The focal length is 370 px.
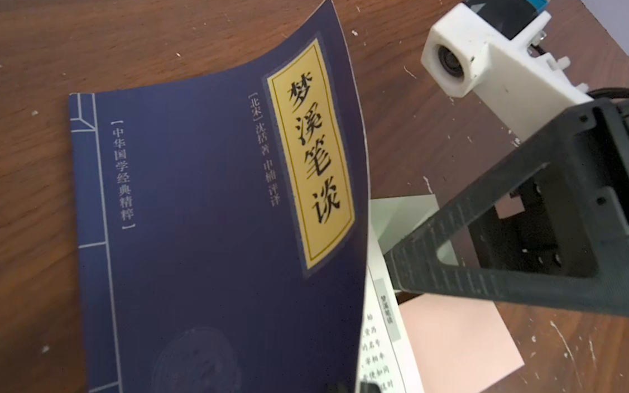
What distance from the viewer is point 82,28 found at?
0.190 metres

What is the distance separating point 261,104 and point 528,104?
0.420 feet

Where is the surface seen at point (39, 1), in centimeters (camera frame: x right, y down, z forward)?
(-12.9, -8.8, 18.6)

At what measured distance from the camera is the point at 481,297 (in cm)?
13.1

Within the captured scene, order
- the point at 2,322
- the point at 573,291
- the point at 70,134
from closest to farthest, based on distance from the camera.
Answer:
the point at 573,291
the point at 2,322
the point at 70,134

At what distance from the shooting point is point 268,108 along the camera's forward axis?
0.161m

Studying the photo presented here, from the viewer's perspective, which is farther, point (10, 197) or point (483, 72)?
point (483, 72)

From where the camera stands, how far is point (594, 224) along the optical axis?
0.385ft

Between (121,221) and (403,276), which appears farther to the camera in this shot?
(121,221)

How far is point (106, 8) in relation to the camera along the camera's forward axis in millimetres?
198

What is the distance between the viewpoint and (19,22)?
18.0 centimetres

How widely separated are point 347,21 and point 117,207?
7.47 inches

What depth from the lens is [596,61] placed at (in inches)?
16.35

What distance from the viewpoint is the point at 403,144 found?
24.3cm

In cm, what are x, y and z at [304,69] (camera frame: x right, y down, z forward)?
(-0.3, -4.8, 14.8)

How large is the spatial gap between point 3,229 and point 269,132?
0.333 ft

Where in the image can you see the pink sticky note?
(455, 353)

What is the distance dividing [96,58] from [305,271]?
0.467 ft
